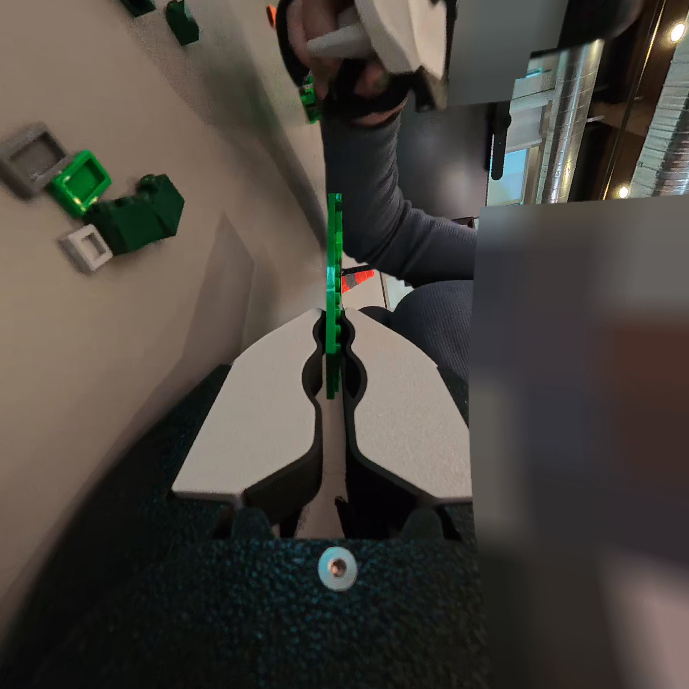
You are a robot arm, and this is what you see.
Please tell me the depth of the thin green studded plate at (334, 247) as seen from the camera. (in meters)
about 0.139 m

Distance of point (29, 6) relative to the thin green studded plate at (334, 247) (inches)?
about 4.0 in

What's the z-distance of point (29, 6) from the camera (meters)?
about 0.068 m

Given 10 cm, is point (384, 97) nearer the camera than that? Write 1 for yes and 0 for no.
0

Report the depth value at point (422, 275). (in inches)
about 18.1 in

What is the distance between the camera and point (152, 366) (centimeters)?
about 8.9 cm

